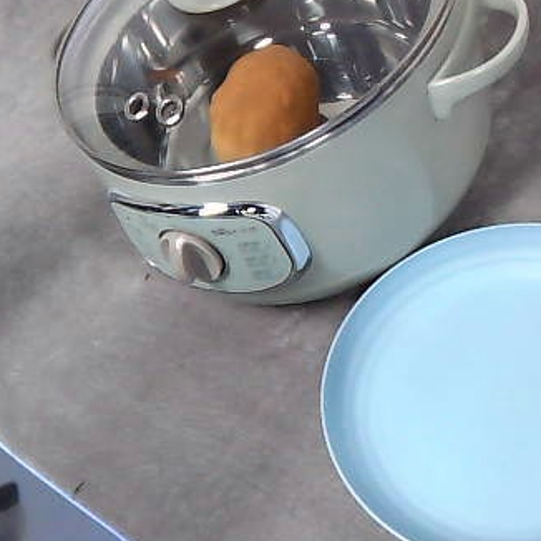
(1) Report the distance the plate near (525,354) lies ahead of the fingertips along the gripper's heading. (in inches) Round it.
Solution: Approx. 11 inches.
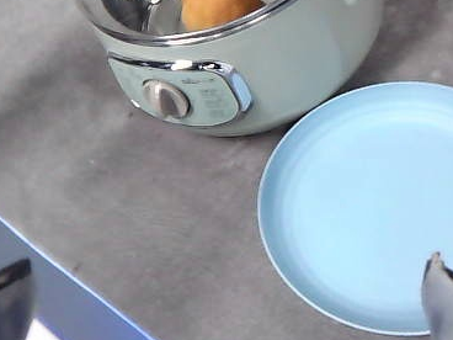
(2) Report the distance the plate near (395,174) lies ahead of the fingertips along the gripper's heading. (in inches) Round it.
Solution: Approx. 11 inches.
